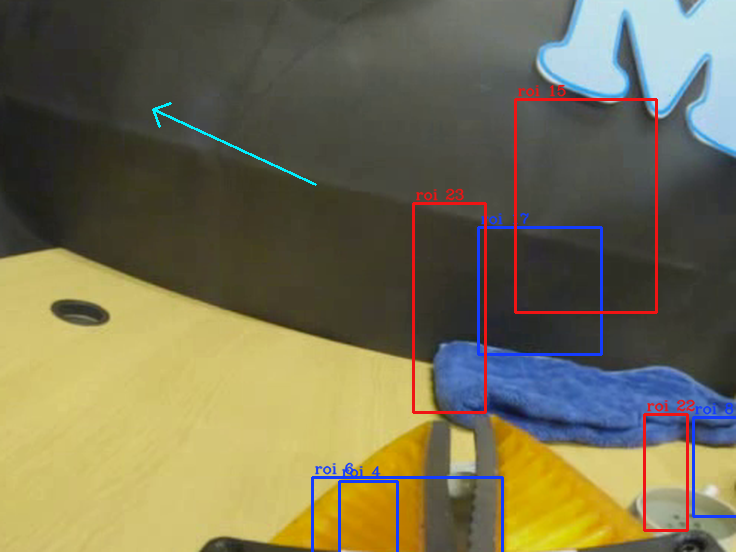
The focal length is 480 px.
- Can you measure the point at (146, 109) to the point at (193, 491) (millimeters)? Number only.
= 446
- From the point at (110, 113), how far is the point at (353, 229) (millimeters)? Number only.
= 330
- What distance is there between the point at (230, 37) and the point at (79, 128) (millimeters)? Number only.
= 222
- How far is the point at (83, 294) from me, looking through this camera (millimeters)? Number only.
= 442
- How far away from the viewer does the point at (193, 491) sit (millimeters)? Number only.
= 226
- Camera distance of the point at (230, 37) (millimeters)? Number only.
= 454
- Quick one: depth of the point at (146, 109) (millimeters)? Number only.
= 469
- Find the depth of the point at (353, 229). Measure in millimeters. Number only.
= 513
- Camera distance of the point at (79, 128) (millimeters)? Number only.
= 471
